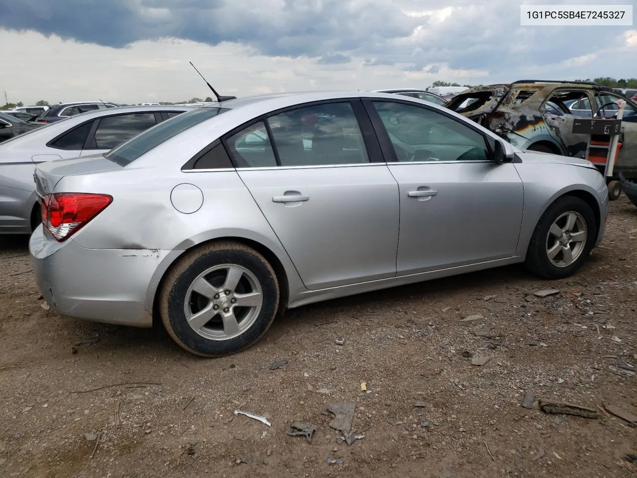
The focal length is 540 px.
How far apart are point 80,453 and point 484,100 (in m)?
7.73

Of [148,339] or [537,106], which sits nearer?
[148,339]

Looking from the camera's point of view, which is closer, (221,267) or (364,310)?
(221,267)

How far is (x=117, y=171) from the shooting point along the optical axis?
121 inches

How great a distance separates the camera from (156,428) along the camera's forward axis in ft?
8.75

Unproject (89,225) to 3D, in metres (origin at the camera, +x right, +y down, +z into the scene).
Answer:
(-1.25, -0.07, 2.95)

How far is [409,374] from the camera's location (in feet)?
10.2

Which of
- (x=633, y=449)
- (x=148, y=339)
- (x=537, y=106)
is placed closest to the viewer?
(x=633, y=449)

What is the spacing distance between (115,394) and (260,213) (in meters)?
1.31

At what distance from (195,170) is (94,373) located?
53.6 inches

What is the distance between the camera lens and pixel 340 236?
353 cm

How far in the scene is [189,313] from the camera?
3188mm

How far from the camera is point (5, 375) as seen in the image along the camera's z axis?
322cm

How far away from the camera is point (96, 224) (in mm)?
2947

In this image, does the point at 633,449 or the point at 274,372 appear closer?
the point at 633,449

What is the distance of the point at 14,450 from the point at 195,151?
180cm

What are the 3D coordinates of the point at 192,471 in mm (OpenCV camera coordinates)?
(-551, 1018, 2361)

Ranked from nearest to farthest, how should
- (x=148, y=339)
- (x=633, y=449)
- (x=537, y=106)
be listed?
(x=633, y=449) → (x=148, y=339) → (x=537, y=106)

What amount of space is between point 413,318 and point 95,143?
4.28m

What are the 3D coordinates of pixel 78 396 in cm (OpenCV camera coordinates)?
(-133, 87, 298)

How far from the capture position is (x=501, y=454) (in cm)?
241

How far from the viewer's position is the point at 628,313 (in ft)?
12.6

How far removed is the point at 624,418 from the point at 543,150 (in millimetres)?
5952
